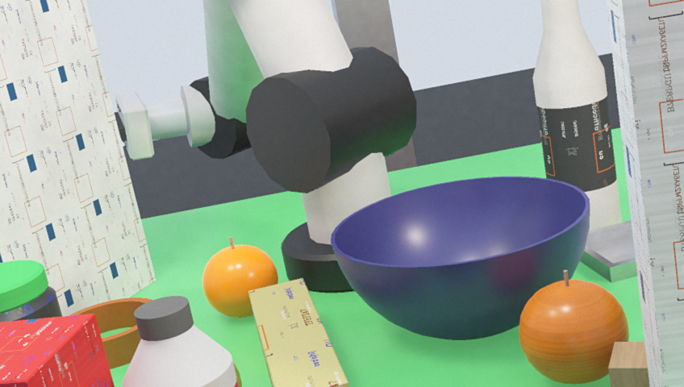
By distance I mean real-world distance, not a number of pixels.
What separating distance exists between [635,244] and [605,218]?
357 millimetres

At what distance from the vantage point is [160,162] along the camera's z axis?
4620 mm

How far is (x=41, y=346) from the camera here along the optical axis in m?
0.532

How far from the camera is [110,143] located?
3.097ft

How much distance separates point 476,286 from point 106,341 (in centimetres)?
30.4

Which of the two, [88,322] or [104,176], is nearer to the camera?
[88,322]

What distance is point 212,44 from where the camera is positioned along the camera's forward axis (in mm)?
1064

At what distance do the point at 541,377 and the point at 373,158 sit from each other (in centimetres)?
27.6

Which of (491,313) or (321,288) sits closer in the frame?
(491,313)

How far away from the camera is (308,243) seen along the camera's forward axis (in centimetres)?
90.6

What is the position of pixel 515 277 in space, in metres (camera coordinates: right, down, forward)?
(0.113, 0.055, 0.680)

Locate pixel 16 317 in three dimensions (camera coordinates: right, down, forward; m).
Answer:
(-0.198, 0.075, 0.632)

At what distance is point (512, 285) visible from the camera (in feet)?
2.240

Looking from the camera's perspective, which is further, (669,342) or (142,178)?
(142,178)

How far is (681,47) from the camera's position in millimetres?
467

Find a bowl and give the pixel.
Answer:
(460,236)

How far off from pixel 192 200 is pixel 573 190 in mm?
3203

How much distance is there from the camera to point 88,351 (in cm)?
55.4
